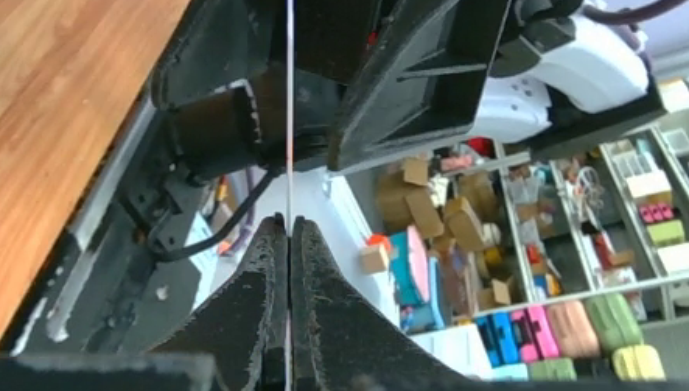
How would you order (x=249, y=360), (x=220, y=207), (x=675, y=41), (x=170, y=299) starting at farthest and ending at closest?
(x=675, y=41) > (x=220, y=207) > (x=170, y=299) > (x=249, y=360)

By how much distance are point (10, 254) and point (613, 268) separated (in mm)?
4539

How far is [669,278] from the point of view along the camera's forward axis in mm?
4196

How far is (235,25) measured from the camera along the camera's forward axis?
0.231 meters

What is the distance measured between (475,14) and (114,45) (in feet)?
1.091

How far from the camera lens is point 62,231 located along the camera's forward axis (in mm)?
383

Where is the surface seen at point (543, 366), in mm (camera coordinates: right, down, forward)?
(1179, 1019, 4194)

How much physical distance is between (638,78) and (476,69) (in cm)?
34.7

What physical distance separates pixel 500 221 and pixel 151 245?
4584 millimetres

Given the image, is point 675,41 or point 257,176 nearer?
point 257,176

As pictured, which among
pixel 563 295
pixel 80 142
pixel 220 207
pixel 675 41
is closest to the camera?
pixel 80 142

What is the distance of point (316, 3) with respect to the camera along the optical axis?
25.5 cm

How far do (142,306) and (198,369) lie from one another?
416 millimetres

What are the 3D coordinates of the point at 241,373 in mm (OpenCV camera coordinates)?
(-11, 18, 69)

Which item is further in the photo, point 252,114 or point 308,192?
point 308,192

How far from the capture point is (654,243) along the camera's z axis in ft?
14.411

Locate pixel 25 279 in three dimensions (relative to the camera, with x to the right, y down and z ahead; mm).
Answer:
(-166, 44, 341)

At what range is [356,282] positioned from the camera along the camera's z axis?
89.0cm

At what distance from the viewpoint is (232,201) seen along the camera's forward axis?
59.3 cm

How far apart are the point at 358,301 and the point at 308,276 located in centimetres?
1.1

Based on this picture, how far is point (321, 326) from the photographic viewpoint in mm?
87

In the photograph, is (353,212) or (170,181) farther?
(353,212)

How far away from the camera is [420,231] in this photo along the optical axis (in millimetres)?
4406
